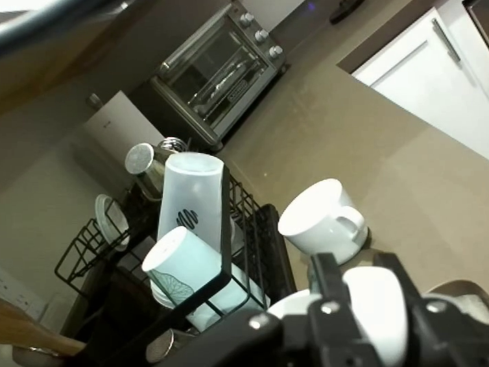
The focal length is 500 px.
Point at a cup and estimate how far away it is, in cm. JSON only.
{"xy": [323, 226], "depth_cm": 55.0}
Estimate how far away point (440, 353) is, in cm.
11.4
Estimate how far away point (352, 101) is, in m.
0.99
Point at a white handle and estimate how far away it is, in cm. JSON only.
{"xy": [348, 213], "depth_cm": 54.2}
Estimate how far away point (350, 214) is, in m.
0.54
